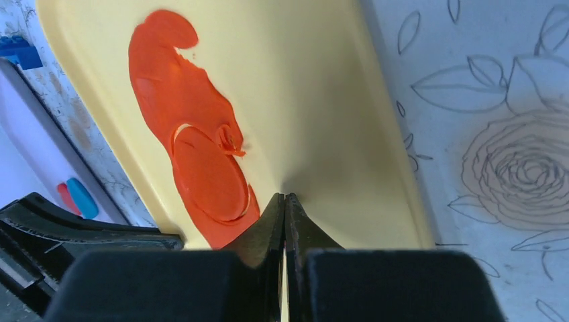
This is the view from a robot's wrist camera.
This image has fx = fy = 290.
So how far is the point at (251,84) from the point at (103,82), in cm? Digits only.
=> 14.2
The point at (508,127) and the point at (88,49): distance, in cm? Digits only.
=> 24.3
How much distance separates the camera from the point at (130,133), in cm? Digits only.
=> 22.0
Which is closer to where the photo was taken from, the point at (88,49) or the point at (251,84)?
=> point at (251,84)
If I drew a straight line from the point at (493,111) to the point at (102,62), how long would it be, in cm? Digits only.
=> 22.6
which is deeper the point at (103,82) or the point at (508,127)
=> point at (103,82)
